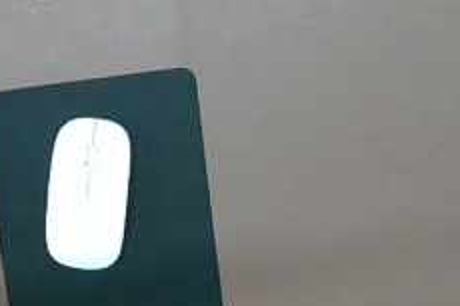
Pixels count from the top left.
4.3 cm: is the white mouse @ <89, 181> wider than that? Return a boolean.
true
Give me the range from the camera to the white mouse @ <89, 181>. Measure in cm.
~57.1 cm
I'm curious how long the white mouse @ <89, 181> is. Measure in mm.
~113 mm
